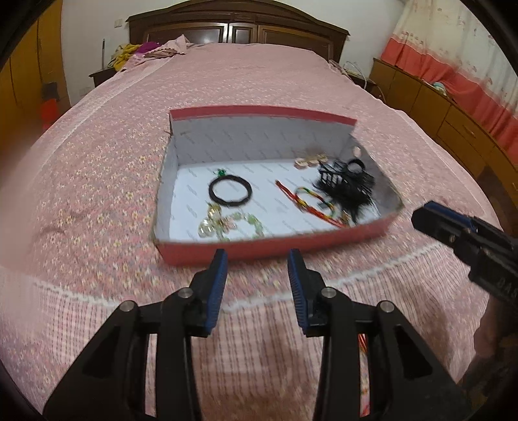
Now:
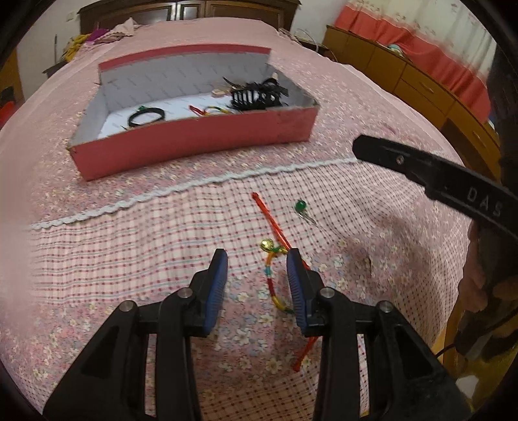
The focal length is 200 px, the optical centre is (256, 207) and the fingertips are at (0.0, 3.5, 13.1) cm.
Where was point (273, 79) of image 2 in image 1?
[359, 160]
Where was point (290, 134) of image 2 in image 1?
[374, 233]
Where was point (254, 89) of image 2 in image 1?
[345, 176]
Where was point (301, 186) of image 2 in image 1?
[379, 290]
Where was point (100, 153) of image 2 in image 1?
[192, 252]
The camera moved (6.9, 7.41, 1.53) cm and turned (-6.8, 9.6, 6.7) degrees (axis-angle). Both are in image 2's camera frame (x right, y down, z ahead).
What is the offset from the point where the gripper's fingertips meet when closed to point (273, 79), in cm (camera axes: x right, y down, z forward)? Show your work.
Match in image 1: (359, 160)
Lens distortion: too large to triangulate
Estimated depth ≈ 24.3 cm
Right of the camera ≈ 2.5 cm
Down from the camera ≈ -18.4 cm
From the fingertips = (right, down, depth) − fingertips = (2.5, -18.4, 24.3) − (0.0, 3.5, 13.1) = (2.5, -21.9, 11.2) cm
Between the fingers? no
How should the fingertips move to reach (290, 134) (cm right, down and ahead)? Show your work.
Match in image 1: (374, 233)
Lens distortion: too large to triangulate
Estimated depth ≈ 21.7 cm
Right of the camera ≈ 4.0 cm
Down from the camera ≈ -8.4 cm
From the fingertips = (right, down, depth) − fingertips = (4.0, -8.4, 21.7) − (0.0, 3.5, 13.1) = (4.0, -11.9, 8.6) cm
Between the fingers? no
